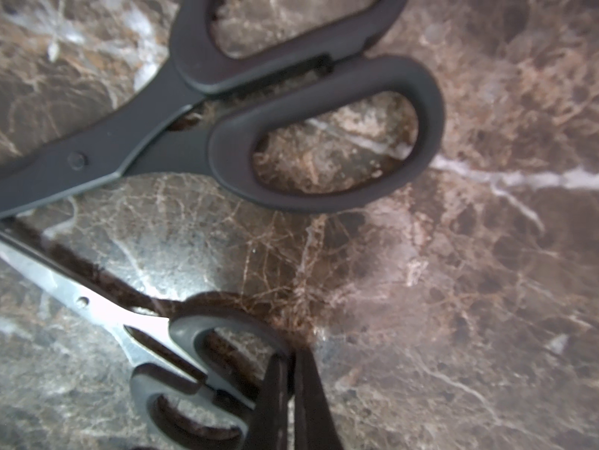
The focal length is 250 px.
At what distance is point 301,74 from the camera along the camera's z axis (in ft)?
0.230

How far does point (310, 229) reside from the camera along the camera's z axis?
8.5 cm

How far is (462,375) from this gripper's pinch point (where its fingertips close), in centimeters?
7.1

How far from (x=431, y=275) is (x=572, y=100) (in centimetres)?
6.5

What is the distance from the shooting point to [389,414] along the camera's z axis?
0.351ft

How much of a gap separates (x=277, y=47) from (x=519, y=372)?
0.465 ft

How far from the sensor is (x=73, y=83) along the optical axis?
0.226 ft

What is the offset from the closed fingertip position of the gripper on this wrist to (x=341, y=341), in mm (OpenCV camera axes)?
(21, -10, 2)

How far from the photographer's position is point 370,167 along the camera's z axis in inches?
3.25

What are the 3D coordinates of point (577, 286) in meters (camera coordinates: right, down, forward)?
(0.102, 0.021, 0.100)

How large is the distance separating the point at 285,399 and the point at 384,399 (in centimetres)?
4.8

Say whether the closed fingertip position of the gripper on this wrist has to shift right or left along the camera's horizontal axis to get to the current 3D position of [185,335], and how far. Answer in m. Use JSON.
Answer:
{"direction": "left", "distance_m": 0.034}

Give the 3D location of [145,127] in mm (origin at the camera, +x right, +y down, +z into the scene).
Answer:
(-43, -25, 67)

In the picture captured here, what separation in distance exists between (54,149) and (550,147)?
15.0 cm

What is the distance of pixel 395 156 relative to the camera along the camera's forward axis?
0.270ft

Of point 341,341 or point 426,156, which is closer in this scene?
point 426,156

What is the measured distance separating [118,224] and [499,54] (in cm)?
12.7

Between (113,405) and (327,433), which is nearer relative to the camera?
(327,433)

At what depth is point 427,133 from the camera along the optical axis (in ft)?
0.236

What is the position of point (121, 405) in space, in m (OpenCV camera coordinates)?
(-0.071, 0.067, 0.095)

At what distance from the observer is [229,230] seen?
3.27 inches

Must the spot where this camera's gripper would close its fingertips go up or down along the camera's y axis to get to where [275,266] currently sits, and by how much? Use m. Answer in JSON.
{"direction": "up", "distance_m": 0.037}

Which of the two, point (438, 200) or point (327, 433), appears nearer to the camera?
point (327, 433)

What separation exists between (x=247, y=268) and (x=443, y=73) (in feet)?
0.273

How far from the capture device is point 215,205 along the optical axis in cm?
8.1
